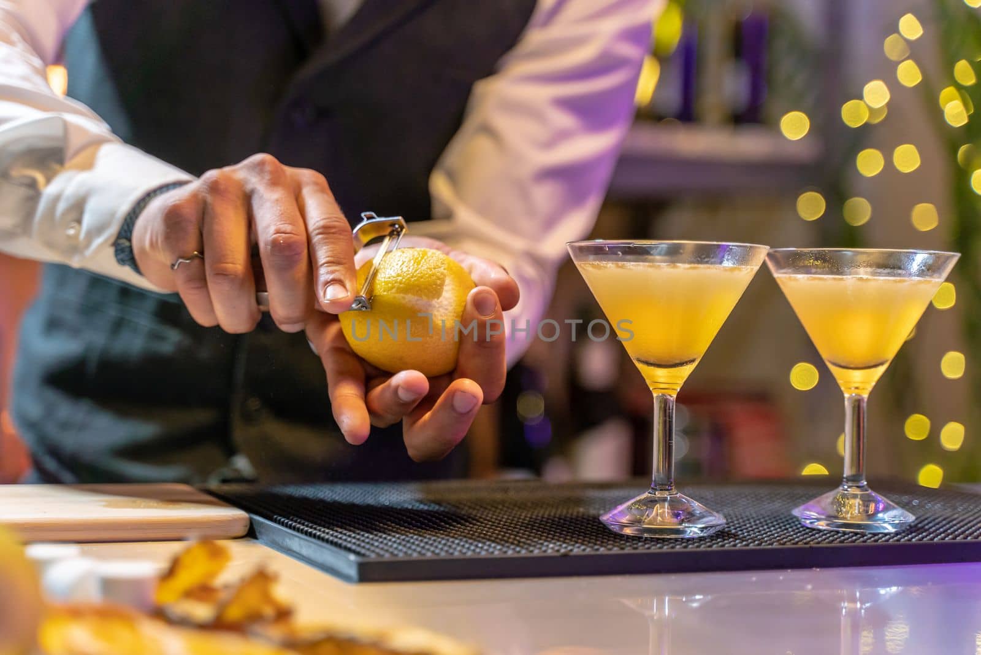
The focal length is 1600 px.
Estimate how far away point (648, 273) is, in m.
0.863
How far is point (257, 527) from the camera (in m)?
0.847
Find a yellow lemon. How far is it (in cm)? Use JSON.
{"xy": [412, 312], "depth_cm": 87.0}
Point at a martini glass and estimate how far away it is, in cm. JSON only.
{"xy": [664, 347], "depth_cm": 89.4}
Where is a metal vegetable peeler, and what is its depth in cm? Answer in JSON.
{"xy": [363, 239], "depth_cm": 93.0}
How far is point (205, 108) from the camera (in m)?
1.158
